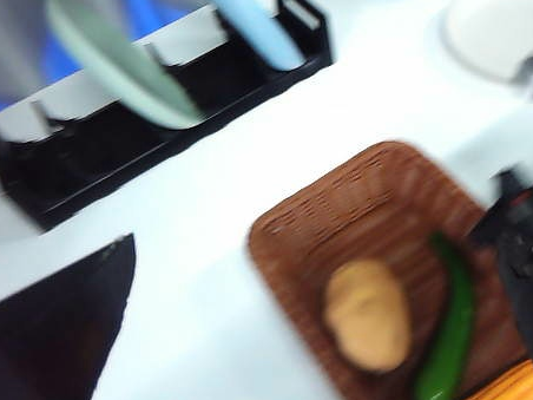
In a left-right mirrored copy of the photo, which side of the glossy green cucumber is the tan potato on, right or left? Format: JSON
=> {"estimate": "right"}
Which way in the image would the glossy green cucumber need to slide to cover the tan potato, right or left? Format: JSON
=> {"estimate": "left"}
